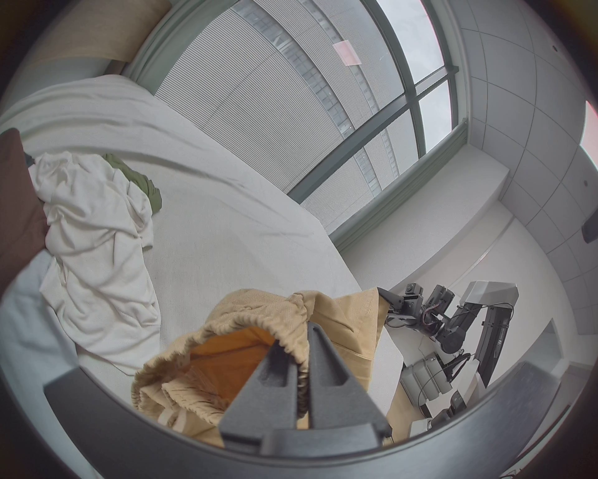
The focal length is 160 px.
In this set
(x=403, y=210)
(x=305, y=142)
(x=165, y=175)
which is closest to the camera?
(x=165, y=175)

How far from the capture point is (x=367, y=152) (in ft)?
4.48

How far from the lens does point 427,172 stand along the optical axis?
5.393 ft

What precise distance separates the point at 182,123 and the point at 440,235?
2506 millimetres

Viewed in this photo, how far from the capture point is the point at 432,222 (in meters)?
1.63

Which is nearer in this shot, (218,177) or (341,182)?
(218,177)

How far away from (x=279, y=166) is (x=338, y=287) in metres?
1.06

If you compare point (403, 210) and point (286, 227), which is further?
point (403, 210)

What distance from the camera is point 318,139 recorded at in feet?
4.05

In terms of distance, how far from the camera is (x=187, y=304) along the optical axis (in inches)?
7.96

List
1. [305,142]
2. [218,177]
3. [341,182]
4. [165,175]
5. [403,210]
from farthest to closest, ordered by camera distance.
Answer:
[403,210] → [341,182] → [305,142] → [218,177] → [165,175]

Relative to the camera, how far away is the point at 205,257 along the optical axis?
288mm

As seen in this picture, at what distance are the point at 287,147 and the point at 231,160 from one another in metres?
0.56

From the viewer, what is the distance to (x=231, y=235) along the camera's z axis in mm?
400

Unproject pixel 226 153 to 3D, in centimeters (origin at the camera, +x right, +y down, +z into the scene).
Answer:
(-41.5, -49.4, 81.6)

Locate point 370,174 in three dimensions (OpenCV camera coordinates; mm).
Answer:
(757, -689, 1569)

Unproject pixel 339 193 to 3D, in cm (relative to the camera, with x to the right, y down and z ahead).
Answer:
(42.4, -47.8, 161.5)

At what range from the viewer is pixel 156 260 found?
0.662 ft

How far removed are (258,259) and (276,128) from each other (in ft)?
3.53

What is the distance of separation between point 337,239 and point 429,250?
3.690 ft

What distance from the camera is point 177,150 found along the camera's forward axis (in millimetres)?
404

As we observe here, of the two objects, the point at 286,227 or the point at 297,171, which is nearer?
the point at 286,227

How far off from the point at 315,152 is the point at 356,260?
4.555 ft
